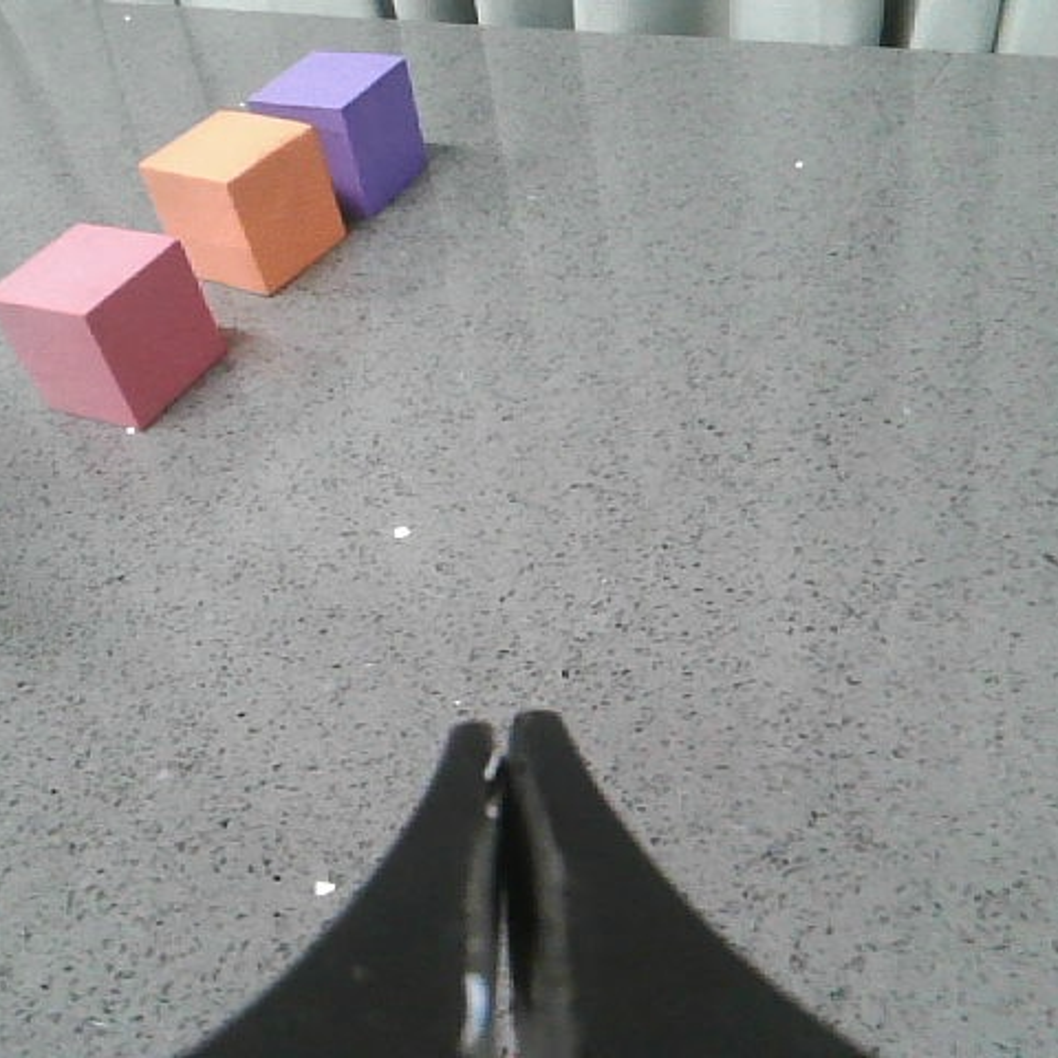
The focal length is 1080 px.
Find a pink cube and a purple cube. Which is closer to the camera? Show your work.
Pink cube: pixel (104, 318), depth ~ 42.9 cm
Purple cube: pixel (349, 93), depth ~ 53.6 cm
Comparison: 42.9 < 53.6
Closer: pink cube
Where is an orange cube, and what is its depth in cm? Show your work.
Pixel: (241, 186)
Endpoints: (201, 121), (301, 272)
Apparent size = sqrt((301 - 201)**2 + (272 - 121)**2) = 181 px
Real size ~ 8.6 cm
Depth = focal length * real size / apparent size = 1080 * 8.6 / 181 = 51.3 cm
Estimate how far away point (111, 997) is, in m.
0.28
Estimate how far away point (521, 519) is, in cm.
38.6
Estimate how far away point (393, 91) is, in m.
0.56
